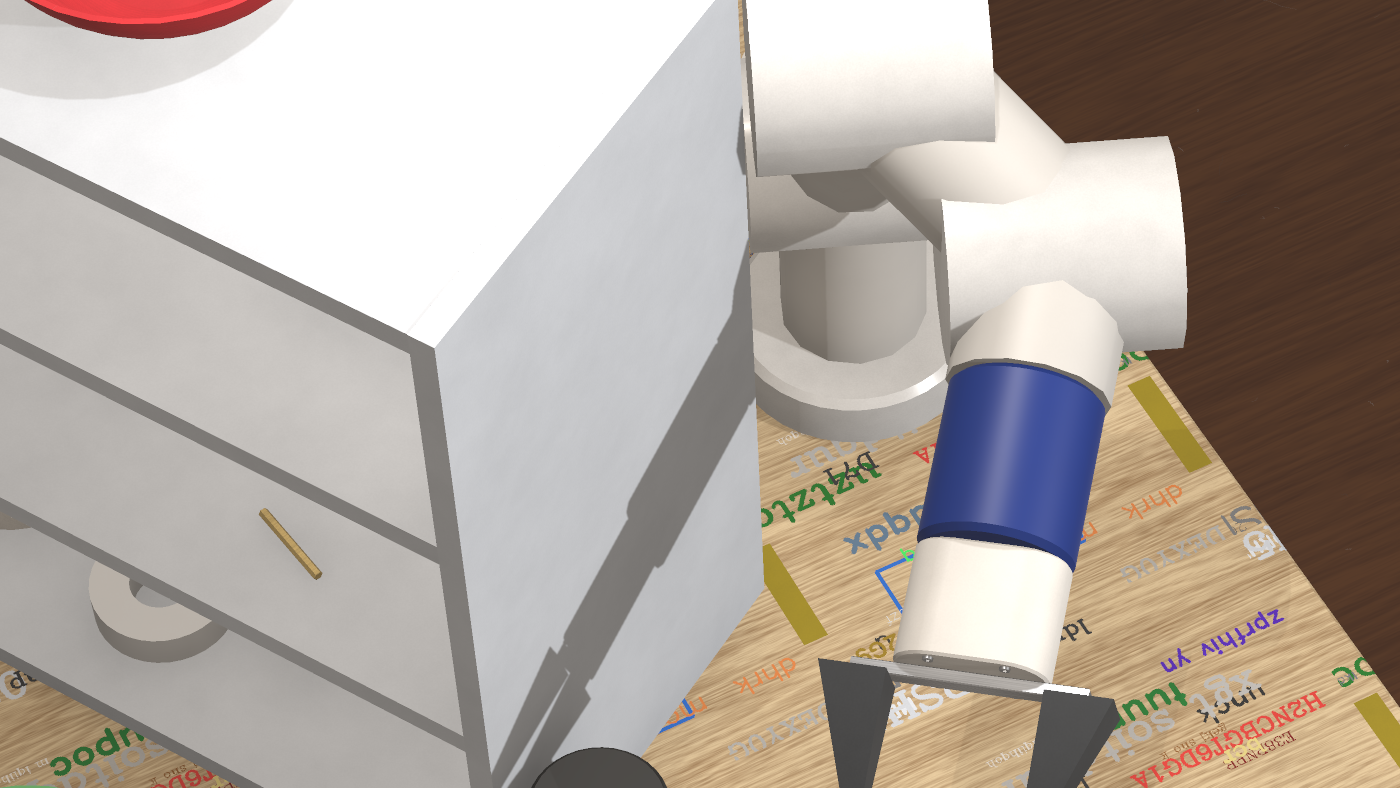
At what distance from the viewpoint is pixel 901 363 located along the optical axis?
2.432m

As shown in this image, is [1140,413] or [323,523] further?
[1140,413]

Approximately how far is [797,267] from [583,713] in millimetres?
277

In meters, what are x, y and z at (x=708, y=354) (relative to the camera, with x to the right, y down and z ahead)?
(0.004, -0.018, 2.188)

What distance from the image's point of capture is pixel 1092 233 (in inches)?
83.16

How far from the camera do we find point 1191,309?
353.3cm

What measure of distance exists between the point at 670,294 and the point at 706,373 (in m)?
0.089

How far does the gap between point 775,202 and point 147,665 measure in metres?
0.385

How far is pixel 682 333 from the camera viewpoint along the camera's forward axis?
2.148 meters

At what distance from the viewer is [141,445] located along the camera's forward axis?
226.1cm

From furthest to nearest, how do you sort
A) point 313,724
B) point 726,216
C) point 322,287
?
point 313,724 > point 726,216 > point 322,287

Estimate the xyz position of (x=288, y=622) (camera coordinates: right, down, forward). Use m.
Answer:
(-0.188, 0.104, 2.198)

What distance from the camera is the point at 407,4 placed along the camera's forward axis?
6.639 ft

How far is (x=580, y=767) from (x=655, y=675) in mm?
125

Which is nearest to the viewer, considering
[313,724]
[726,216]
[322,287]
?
[322,287]

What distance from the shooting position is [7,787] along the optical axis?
7.442 feet

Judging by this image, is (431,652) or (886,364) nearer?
(431,652)

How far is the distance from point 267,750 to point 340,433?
306 millimetres

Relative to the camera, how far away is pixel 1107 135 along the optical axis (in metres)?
3.634

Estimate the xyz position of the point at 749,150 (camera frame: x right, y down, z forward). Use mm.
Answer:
(24, -116, 2305)

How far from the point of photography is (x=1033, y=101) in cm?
365.7

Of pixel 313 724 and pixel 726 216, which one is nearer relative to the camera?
pixel 726 216

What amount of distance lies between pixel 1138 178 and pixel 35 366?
0.543 metres
